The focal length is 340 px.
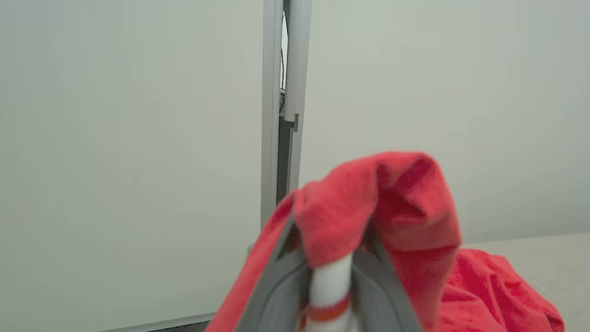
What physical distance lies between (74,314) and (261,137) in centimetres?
48.4

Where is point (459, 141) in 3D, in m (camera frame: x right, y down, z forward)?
(0.379, -0.058, 0.755)

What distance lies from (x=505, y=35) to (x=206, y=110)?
632 millimetres

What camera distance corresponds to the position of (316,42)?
2.005 feet

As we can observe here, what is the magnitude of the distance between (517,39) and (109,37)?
2.554 feet

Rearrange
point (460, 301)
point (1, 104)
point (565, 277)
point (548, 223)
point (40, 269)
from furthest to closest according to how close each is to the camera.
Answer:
point (548, 223)
point (40, 269)
point (1, 104)
point (565, 277)
point (460, 301)

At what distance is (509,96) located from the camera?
2.463 ft

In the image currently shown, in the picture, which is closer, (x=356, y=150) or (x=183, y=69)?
(x=183, y=69)

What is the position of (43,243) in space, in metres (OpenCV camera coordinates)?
(-0.422, 0.131, 0.594)

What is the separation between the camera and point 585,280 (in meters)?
0.38

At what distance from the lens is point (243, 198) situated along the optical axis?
0.67m

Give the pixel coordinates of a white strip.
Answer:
(331, 292)

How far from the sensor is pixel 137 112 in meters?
0.57

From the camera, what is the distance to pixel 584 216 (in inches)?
38.80

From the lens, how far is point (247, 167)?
0.65 meters

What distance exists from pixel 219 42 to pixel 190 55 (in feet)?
0.16

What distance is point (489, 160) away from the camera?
2.621ft

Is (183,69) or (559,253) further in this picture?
(183,69)
